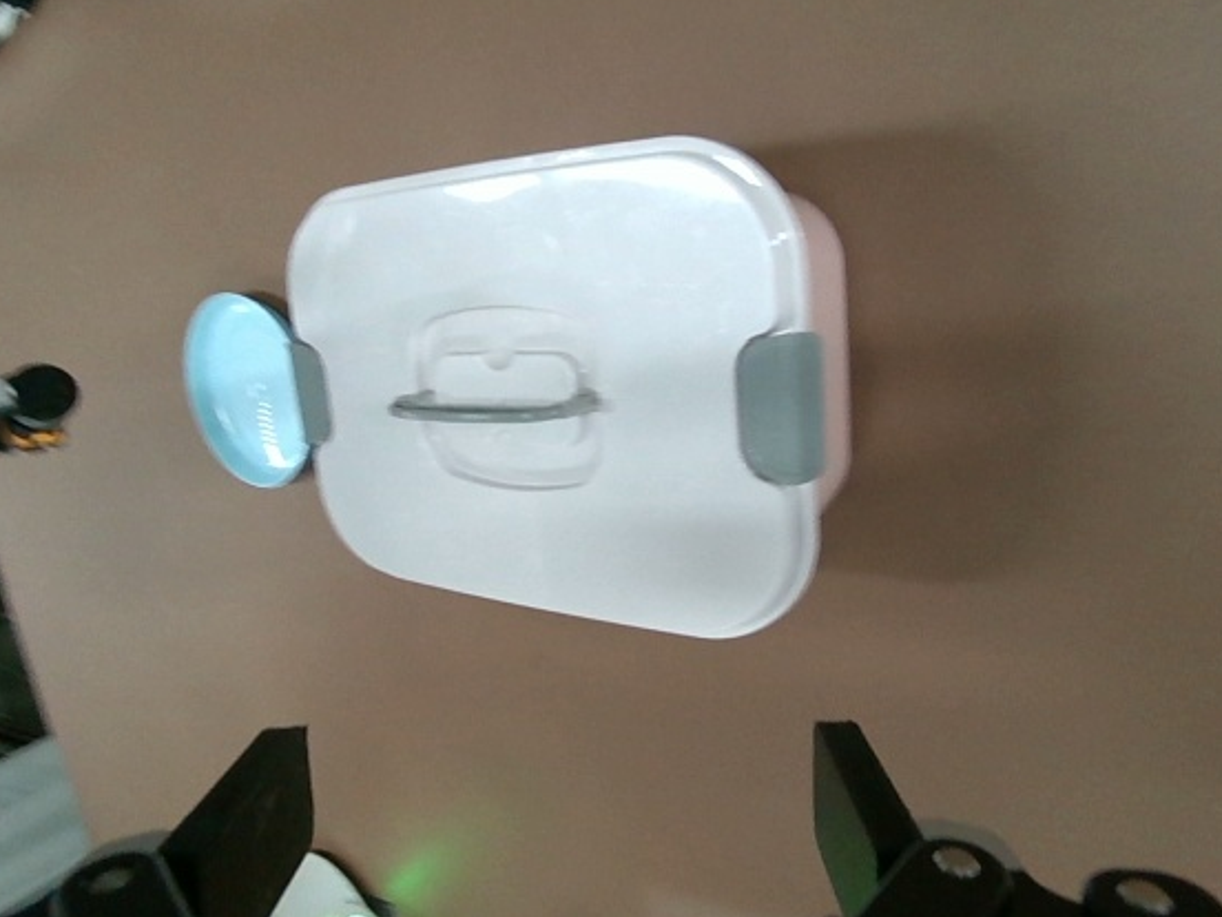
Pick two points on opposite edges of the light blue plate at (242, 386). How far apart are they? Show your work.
Physical size ~ 18.5 cm
Edges: (228, 292), (259, 487)
Size in pixels = sqrt((259 - 228)**2 + (487 - 292)**2) = 197 px
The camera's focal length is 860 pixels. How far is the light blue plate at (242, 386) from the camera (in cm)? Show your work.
Distance from the camera = focal length * physical size / size in pixels = 860 * 18.5 / 197 = 80.8 cm
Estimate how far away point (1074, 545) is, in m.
0.463
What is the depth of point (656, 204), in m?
0.382
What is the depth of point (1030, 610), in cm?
48.3
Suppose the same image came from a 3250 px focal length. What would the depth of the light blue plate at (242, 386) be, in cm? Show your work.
Distance from the camera = focal length * physical size / size in pixels = 3250 * 18.5 / 197 = 305.2 cm
